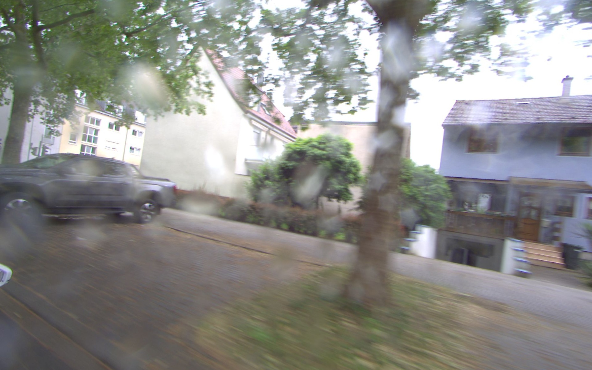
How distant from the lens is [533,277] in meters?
8.85

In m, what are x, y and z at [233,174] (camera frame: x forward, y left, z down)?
(22.05, 4.63, -1.30)

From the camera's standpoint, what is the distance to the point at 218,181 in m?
22.6

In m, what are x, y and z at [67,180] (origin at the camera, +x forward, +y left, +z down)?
(7.48, 5.64, -0.30)

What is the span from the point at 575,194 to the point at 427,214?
6.07 metres

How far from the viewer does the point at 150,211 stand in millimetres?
9483

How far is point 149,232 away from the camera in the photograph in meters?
8.42

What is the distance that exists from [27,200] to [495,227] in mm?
16484

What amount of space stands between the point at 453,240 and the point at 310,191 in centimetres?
935

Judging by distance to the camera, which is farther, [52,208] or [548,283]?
[548,283]

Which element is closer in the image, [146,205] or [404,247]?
[146,205]

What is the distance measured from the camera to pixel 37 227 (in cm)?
709

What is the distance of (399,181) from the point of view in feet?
12.9

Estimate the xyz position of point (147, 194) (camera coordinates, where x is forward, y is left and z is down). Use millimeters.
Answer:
(9805, 4815, 21)

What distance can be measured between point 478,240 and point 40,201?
18852 millimetres

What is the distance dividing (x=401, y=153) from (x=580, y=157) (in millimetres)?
13978

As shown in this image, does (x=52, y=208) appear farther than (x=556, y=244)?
No

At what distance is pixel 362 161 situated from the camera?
1819 centimetres

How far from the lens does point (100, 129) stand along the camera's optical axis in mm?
44304

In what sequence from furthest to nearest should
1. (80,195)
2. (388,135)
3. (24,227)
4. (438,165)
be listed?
1. (438,165)
2. (80,195)
3. (24,227)
4. (388,135)

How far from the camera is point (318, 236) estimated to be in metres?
11.7

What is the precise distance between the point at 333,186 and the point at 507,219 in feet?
25.2

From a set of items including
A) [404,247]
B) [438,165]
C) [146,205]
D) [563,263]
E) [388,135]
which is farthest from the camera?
[438,165]
